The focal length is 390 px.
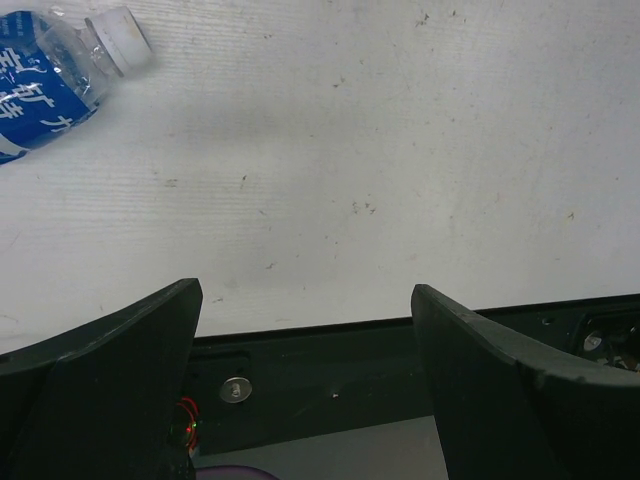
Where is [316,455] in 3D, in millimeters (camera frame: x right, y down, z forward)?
(-2, 244, 452)

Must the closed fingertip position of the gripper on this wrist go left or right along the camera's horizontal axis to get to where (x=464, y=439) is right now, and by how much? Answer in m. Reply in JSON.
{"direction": "right", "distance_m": 0.041}

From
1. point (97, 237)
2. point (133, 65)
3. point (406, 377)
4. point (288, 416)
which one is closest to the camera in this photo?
point (133, 65)

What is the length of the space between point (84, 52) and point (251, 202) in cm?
14.3

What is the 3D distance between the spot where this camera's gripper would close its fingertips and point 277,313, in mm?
215

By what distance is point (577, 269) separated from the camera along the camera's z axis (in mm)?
450

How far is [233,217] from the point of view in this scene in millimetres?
310

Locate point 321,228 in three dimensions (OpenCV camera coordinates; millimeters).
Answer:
(3, -14, 336)

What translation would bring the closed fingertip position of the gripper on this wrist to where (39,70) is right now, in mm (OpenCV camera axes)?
(-130, -101, 39)

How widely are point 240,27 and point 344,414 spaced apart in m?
0.381

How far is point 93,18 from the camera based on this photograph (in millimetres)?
205

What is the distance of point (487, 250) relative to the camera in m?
0.400

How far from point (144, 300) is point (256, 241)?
8.06 inches

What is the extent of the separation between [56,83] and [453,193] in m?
0.306

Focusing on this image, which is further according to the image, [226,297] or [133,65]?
[226,297]

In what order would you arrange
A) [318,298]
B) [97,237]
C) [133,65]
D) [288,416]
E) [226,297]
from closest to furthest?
[133,65]
[97,237]
[226,297]
[318,298]
[288,416]

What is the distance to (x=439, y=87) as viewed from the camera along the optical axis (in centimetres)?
31.6

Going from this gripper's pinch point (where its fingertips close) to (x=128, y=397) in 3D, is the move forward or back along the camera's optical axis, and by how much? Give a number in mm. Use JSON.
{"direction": "back", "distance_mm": 53}

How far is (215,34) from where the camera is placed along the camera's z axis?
0.257 m

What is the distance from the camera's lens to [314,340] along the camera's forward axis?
0.377 m

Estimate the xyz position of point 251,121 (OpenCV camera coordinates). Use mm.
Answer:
(-48, -89, 285)

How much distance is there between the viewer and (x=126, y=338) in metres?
0.096

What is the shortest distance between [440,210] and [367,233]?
0.242ft

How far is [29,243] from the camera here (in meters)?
0.274

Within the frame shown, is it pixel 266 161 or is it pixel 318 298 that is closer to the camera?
pixel 266 161

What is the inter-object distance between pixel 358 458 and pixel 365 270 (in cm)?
26.0

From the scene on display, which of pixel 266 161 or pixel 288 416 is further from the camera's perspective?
pixel 288 416
